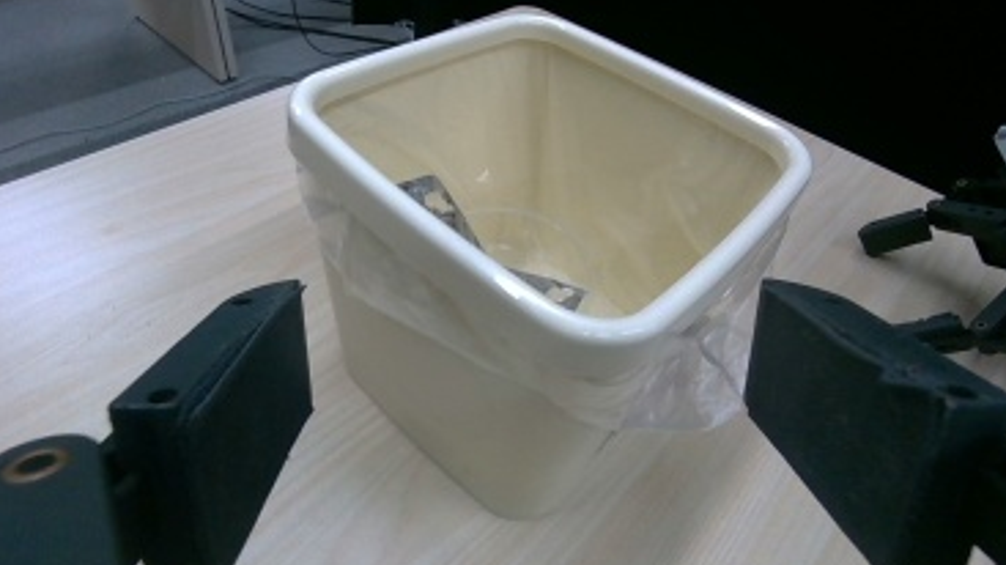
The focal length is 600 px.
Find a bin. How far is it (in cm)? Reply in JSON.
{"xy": [552, 193], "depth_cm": 34.2}
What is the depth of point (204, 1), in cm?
157.8
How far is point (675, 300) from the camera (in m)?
0.169
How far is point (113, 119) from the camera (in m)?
1.555
